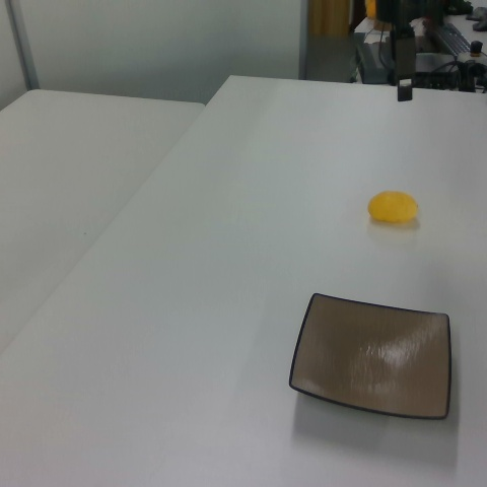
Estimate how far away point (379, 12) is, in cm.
91.5
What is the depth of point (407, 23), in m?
0.901
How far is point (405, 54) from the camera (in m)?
0.892
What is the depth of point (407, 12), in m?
0.893
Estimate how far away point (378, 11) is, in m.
0.917
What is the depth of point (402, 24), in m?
0.902
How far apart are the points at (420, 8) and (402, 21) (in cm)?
3.0
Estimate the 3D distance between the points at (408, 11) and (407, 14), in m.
0.004
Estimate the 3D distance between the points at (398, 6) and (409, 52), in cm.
6.8
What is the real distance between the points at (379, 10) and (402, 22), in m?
0.039
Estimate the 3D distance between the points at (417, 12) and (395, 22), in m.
0.033
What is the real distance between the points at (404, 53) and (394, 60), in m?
0.035
